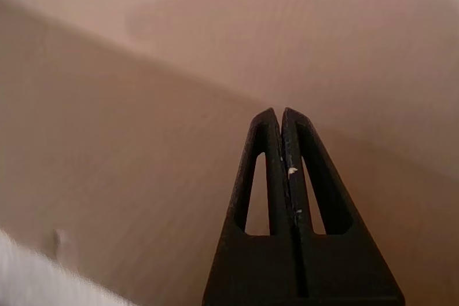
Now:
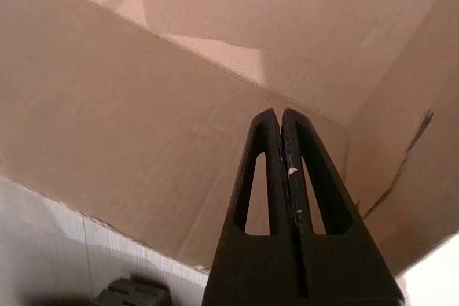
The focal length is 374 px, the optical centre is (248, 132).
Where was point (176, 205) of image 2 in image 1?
out of view
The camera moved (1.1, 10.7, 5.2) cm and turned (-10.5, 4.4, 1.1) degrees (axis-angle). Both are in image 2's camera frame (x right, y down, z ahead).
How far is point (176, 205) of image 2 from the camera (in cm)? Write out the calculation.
Same point in image 1: out of view, so can't triangulate
Depth by eye ≈ 14.8 cm
